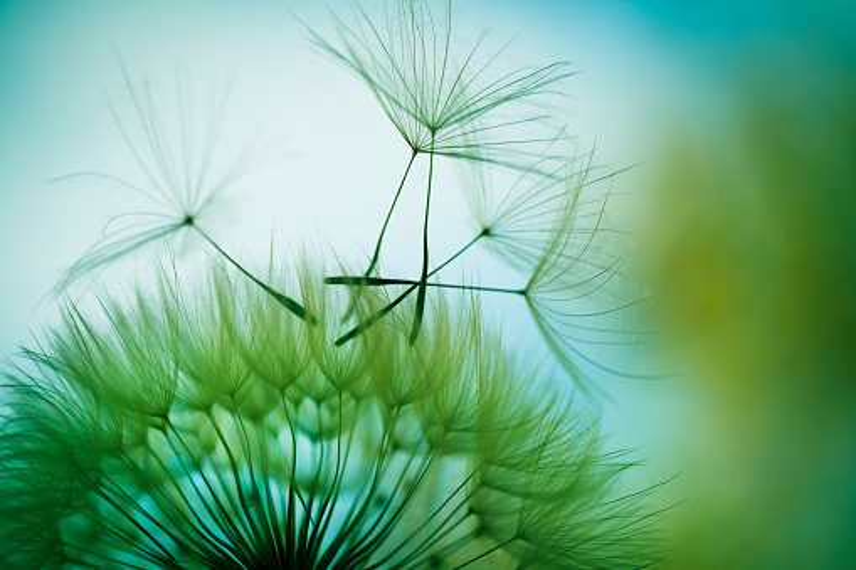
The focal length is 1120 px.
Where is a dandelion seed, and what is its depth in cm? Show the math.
Pixel: (172, 179)
Endpoints: (89, 278), (214, 89)
Size in pixels = √((214 − 89)² + (278 − 89)²) = 227 px
Physical size ≈ 1.5 cm
Depth = focal length × physical size ÷ size in pixels = 1120 × 1.5 ÷ 227 = 7.4 cm
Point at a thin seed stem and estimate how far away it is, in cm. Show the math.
Pixel: (424, 254)
Endpoints: (412, 343), (433, 130)
Size in pixels = √((433 − 412)² + (343 − 130)²) = 214 px
Physical size ≈ 1.3 cm
Depth = focal length × physical size ÷ size in pixels = 1120 × 1.3 ÷ 214 = 6.8 cm
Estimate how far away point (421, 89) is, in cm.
6.8
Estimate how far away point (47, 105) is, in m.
0.075
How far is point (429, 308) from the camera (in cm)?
6.5
